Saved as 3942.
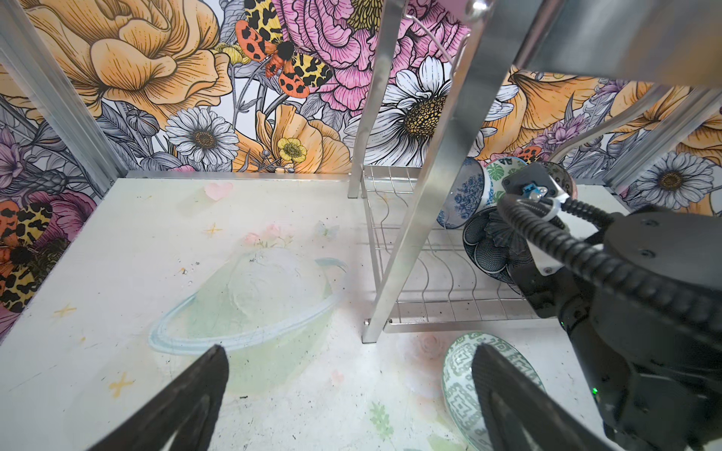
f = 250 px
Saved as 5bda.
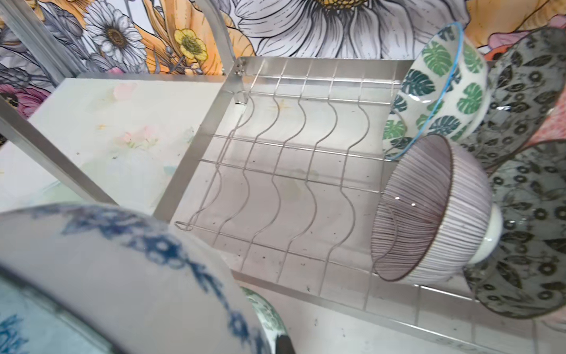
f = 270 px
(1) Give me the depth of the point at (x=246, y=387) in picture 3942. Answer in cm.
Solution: approx. 30.4 centimeters
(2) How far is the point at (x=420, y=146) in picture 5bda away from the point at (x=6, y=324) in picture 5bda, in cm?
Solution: approx. 27.4 centimeters
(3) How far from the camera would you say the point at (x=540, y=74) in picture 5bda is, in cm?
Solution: approx. 27.9 centimeters
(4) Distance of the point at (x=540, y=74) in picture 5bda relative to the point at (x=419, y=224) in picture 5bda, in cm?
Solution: approx. 17.8 centimeters
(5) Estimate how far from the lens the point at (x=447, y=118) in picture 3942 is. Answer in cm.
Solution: approx. 12.8 centimeters
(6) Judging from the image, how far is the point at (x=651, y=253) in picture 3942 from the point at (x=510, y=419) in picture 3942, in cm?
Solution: approx. 11.8 centimeters
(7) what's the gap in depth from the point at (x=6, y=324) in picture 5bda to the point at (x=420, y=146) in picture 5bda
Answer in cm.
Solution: approx. 15.4 centimeters
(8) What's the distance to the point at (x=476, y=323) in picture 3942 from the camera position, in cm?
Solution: approx. 38.1 centimeters
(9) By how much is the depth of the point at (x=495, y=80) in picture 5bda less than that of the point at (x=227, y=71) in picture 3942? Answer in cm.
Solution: 11.8 centimeters
